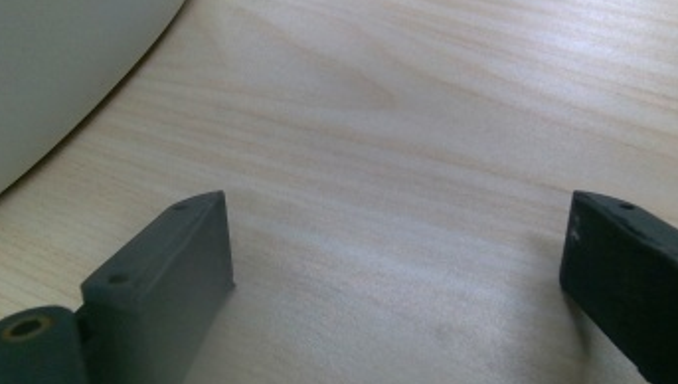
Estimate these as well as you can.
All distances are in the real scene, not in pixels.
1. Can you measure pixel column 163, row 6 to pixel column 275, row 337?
Roughly 116 millimeters
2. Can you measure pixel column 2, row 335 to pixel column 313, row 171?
Roughly 80 millimeters
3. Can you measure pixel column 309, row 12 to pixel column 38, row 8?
Roughly 79 millimeters
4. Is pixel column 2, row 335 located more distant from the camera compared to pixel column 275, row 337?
No
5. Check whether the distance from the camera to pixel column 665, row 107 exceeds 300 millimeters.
No
